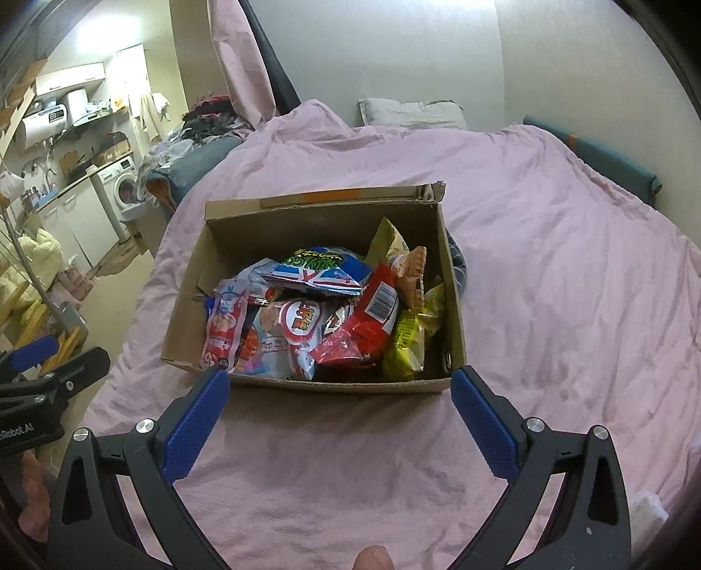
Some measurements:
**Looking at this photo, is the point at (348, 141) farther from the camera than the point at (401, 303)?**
Yes.

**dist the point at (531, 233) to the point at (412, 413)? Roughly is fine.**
I'd say 41cm.

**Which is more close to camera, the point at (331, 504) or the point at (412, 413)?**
the point at (331, 504)

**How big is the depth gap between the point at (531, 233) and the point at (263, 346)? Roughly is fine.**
About 17cm.

